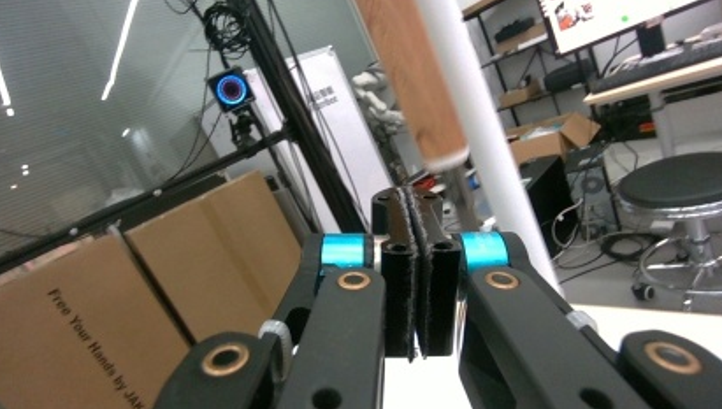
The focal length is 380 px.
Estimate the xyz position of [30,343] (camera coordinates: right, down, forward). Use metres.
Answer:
(-1.326, 0.557, 1.533)

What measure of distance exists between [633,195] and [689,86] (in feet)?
2.738

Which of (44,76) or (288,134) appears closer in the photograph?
(288,134)

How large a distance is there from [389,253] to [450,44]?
0.128m

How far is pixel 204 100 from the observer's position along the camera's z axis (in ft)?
9.248

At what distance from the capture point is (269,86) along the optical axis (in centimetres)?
148.9

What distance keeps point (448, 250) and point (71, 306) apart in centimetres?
202.7

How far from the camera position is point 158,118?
264.2 centimetres

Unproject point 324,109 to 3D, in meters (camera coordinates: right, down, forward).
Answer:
(-0.230, -0.593, 2.386)

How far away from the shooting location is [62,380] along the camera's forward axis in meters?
1.574

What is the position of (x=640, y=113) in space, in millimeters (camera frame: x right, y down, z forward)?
(1774, -581, 2390)

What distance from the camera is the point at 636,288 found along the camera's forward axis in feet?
4.115

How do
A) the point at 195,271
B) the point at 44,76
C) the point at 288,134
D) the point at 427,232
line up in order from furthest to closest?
1. the point at 44,76
2. the point at 195,271
3. the point at 288,134
4. the point at 427,232

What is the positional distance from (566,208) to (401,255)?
72.89 inches

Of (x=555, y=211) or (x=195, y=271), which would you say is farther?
(x=195, y=271)

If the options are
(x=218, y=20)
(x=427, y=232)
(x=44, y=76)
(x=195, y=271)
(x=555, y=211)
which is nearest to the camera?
(x=427, y=232)

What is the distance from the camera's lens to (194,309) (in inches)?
74.49

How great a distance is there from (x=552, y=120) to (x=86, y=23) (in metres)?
3.171

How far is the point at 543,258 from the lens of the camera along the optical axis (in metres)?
0.195

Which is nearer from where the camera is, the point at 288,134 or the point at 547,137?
the point at 288,134

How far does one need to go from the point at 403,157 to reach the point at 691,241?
2289 millimetres

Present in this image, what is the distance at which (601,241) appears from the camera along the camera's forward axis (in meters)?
1.572

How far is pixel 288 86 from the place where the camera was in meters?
1.489
